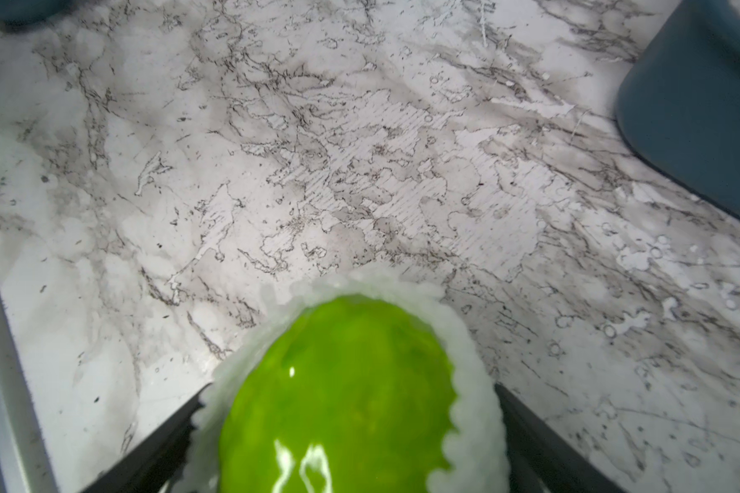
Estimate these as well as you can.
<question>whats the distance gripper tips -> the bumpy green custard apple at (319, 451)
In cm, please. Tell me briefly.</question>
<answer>The separation between the fingertips and the bumpy green custard apple at (319, 451) measures 4.1 cm.</answer>
